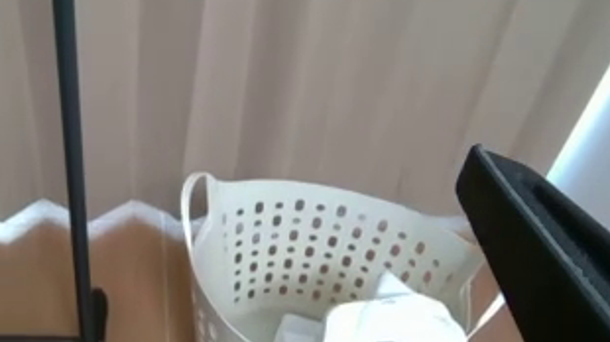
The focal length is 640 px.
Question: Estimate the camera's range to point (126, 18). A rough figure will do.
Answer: 114 cm

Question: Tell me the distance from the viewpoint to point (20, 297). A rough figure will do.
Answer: 118 cm

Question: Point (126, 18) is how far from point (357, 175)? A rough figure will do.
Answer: 63 cm

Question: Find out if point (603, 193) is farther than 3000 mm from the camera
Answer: no

